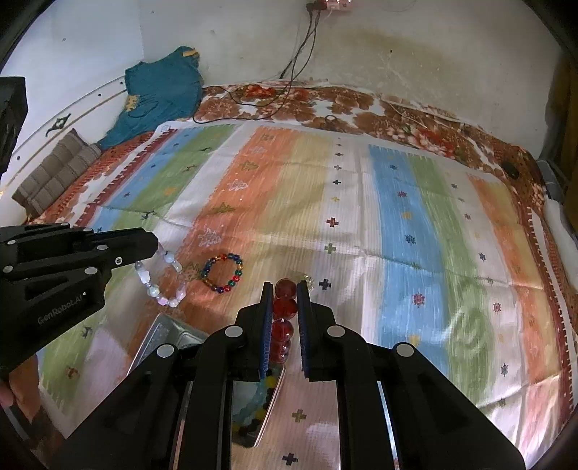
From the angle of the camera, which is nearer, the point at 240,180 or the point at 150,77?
the point at 240,180

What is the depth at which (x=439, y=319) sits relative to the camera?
24.5 centimetres

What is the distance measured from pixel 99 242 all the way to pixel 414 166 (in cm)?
62.3

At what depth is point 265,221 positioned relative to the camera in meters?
0.358

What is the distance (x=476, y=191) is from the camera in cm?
44.6

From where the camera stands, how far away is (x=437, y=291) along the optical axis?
27.1 cm

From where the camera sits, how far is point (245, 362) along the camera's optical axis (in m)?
0.064

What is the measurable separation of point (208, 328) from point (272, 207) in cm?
22.2

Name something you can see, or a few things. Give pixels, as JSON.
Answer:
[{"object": "multicoloured bead bracelet", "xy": [222, 273]}, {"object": "red beaded bracelet", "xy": [283, 307]}, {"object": "striped cushion", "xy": [54, 173]}]

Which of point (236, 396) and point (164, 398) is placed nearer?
point (164, 398)

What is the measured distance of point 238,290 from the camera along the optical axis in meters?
0.283

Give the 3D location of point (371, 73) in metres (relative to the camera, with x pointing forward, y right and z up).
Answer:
(0.641, 0.321, 0.629)

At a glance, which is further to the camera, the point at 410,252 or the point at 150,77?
the point at 150,77

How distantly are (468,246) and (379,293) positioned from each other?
242 mm

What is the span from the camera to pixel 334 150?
510 mm

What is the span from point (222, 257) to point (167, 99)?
744 millimetres

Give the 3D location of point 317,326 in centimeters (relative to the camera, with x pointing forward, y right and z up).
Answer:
(8.2, 1.1, -3.5)

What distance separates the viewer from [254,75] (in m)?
0.770
